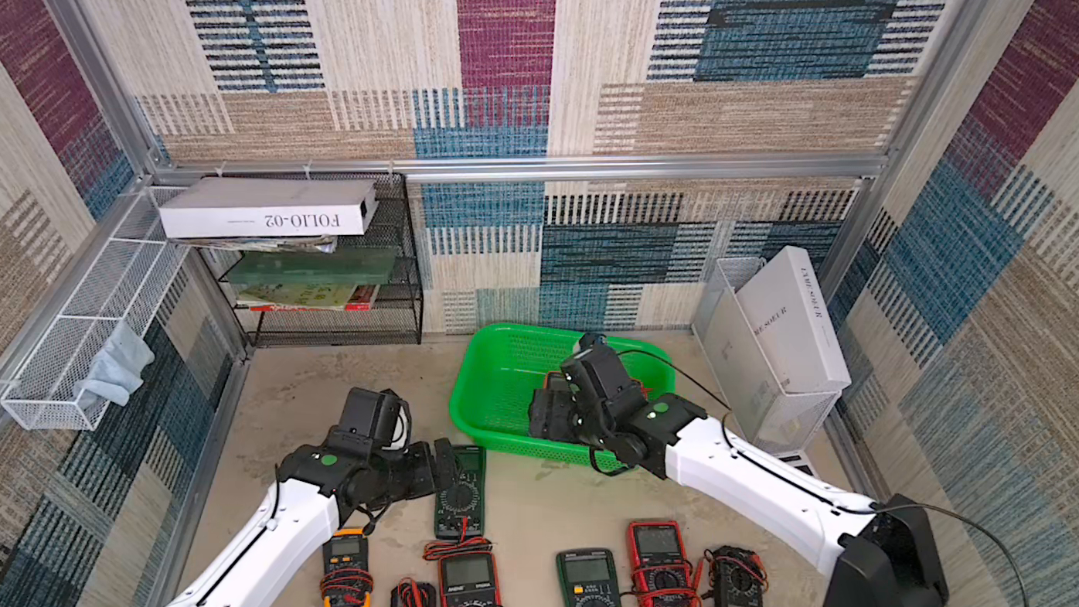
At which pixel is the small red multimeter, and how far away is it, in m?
(669, 588), 0.839 m
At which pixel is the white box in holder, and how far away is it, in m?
(783, 305), 0.983 m
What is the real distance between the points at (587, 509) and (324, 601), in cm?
43.5
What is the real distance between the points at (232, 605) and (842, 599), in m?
0.479
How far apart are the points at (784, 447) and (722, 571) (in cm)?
32.9
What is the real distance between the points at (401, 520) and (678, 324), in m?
0.716
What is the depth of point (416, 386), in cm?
116.2
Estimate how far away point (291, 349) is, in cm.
124.4
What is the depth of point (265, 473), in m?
1.035
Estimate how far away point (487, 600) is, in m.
0.853
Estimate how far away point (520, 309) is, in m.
1.220
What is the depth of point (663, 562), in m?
0.871
